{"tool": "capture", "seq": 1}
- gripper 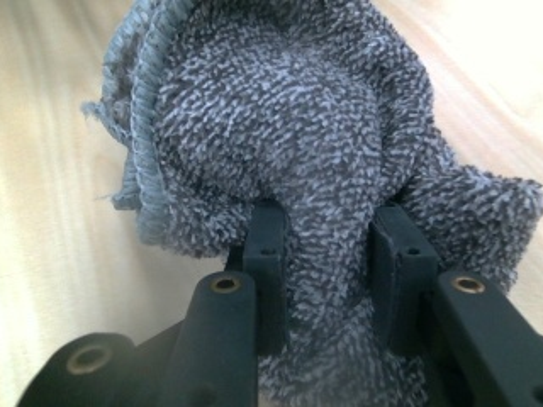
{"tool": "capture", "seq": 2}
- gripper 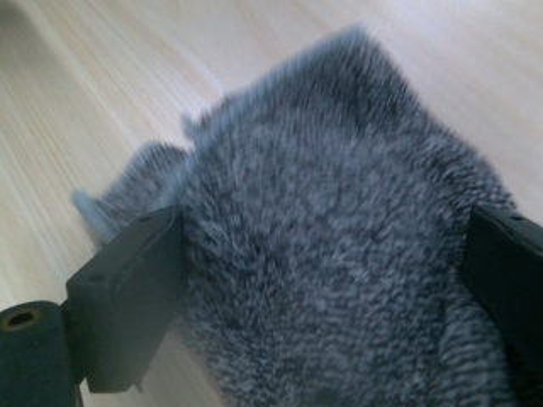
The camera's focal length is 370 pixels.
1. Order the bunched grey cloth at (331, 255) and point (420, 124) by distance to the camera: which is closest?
bunched grey cloth at (331, 255)
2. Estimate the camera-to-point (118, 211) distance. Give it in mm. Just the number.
124
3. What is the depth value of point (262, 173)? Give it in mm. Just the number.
127
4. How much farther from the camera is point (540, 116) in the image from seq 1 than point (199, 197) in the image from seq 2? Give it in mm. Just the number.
31
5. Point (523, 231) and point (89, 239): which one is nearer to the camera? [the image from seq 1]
point (523, 231)
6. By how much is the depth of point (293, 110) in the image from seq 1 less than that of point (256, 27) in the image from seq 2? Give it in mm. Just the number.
103
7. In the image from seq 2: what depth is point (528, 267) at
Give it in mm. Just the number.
69
